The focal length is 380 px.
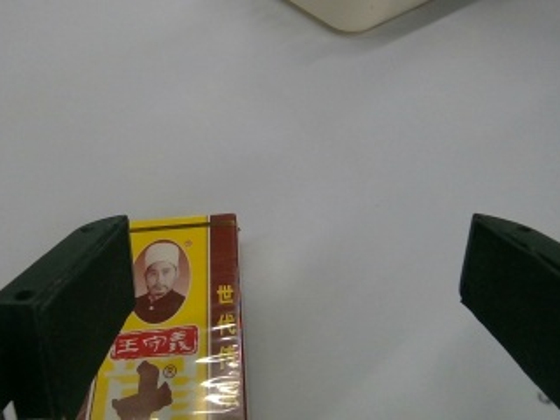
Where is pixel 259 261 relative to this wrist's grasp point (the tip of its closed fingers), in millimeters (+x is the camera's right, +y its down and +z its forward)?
(-11, 15, 53)

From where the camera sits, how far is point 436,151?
209 millimetres

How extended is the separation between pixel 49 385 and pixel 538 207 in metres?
0.207

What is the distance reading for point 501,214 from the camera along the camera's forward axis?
0.185 metres

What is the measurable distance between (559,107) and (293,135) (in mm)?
158

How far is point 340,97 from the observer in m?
0.234

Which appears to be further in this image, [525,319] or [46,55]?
[46,55]

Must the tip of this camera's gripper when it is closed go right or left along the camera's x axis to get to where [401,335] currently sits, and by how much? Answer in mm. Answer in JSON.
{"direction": "right", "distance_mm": 44}

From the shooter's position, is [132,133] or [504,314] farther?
[132,133]

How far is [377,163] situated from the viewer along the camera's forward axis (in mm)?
202

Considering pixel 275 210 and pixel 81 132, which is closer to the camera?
pixel 275 210

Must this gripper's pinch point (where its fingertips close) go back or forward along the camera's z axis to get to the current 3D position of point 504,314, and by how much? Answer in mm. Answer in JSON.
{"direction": "back", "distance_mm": 32}

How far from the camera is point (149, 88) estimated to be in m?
0.238

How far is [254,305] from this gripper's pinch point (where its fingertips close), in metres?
0.053

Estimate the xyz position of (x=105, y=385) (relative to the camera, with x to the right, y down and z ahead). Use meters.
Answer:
(-0.054, 0.054, 0.113)

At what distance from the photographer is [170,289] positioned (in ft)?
0.437

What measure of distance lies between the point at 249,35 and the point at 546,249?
25.0cm

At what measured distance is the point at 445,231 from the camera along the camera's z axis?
17.8 centimetres

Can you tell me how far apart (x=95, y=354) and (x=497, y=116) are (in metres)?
0.237

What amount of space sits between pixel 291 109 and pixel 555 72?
6.81 inches

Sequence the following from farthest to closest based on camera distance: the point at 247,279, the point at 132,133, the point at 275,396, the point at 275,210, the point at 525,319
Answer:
the point at 132,133 → the point at 275,210 → the point at 247,279 → the point at 275,396 → the point at 525,319

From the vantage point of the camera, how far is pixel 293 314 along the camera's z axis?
0.153 metres

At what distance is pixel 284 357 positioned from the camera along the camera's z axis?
143mm

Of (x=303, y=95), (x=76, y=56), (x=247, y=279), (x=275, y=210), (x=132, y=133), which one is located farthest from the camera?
(x=76, y=56)

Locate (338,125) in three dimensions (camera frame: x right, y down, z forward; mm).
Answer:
(33, -48, 219)

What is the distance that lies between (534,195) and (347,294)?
110 millimetres

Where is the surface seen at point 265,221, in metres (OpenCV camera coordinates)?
(-0.007, 0.005, 0.179)
